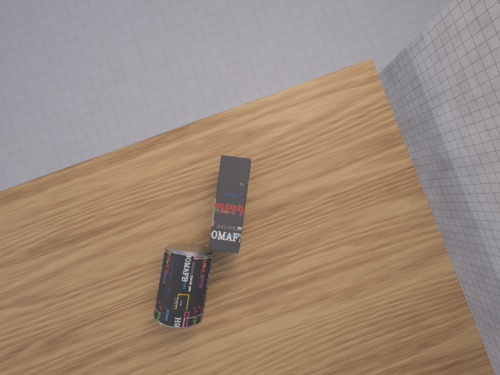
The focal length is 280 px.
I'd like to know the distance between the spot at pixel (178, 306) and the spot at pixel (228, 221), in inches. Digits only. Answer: 5.4
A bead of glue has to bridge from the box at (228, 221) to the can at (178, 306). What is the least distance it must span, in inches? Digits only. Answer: 0.3
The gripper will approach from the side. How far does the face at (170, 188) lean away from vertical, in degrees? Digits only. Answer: 90
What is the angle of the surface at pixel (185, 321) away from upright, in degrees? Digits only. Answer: 62
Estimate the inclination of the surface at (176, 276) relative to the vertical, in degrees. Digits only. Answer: 82
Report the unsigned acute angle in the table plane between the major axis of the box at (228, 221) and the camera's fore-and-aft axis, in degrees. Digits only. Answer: 11
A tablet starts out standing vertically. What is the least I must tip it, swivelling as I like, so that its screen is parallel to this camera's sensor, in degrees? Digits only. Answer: 87
